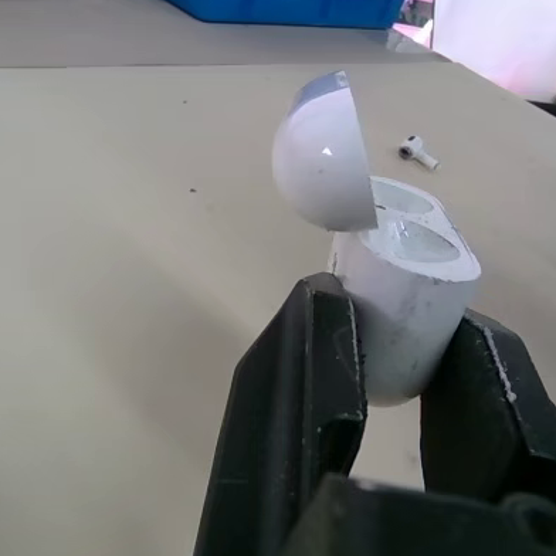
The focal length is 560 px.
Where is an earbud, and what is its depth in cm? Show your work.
Location: (413, 148)
Edges: (404, 141), (433, 170)
Size in the image = √((433 − 404)² + (170 − 141)²) = 41 px
True size ≈ 2.7 cm
Depth = focal length × true size ÷ size in the image = 560 × 2.7 ÷ 41 = 36.9 cm
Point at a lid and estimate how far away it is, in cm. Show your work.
Location: (321, 170)
Edges: (273, 166), (363, 148)
Size in the image = √((363 − 273)² + (166 − 148)²) = 92 px
True size ≈ 1.3 cm
Depth = focal length × true size ÷ size in the image = 560 × 1.3 ÷ 92 = 7.9 cm
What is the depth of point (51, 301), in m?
0.168
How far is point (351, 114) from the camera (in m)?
0.073
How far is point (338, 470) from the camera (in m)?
0.064
